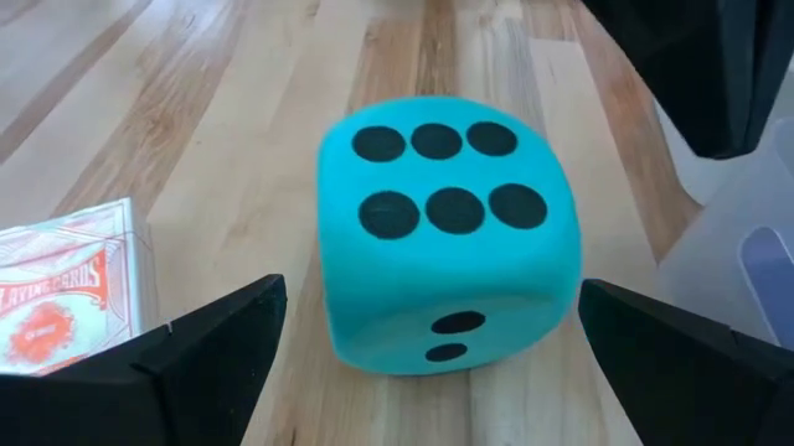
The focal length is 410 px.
depth of the die
Roughly is fine.
=> 4 inches
